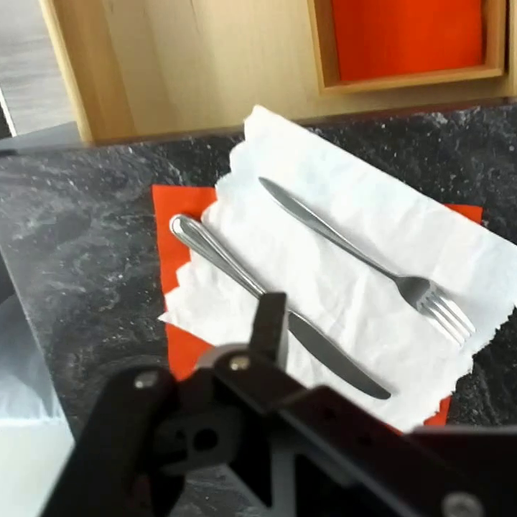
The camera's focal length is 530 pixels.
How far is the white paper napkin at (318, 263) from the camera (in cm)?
41.8
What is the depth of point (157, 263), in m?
0.42
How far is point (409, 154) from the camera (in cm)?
37.1
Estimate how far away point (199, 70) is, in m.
0.51
